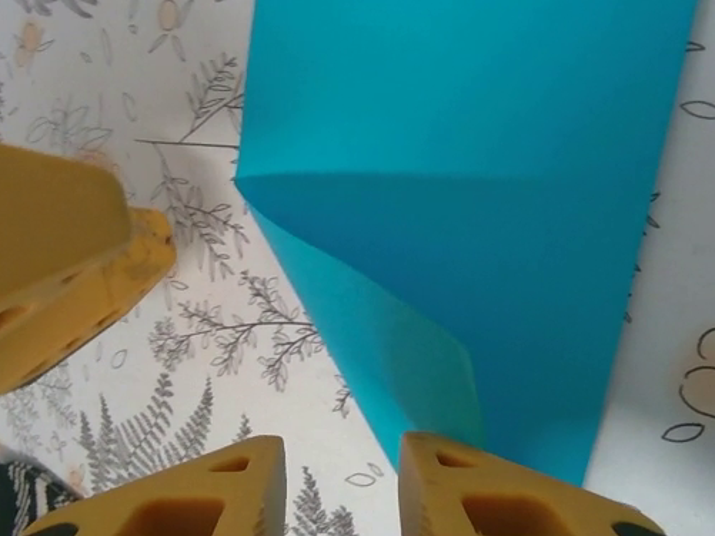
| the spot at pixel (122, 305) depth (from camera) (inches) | 6 |
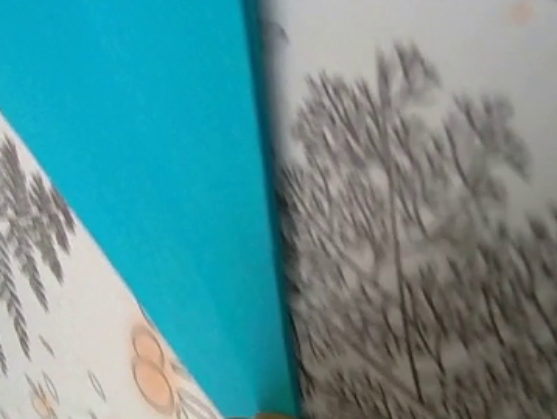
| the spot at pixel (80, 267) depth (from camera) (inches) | 5 |
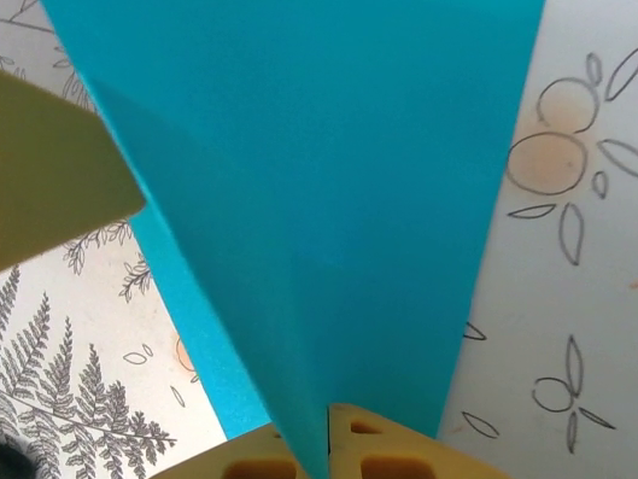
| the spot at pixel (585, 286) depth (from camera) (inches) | 3 |
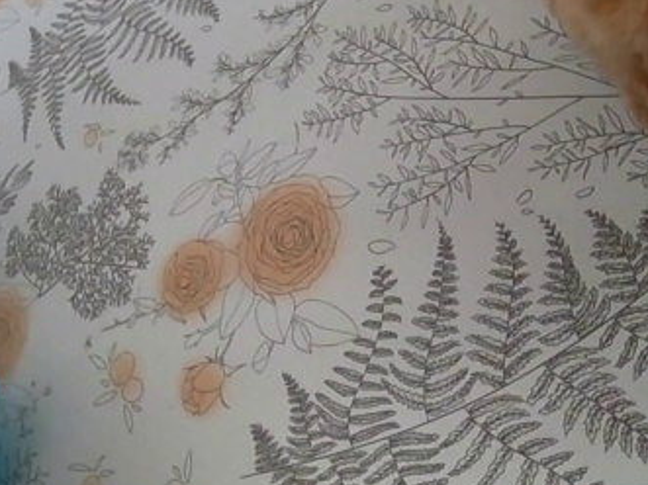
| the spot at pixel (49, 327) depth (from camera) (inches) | 12 |
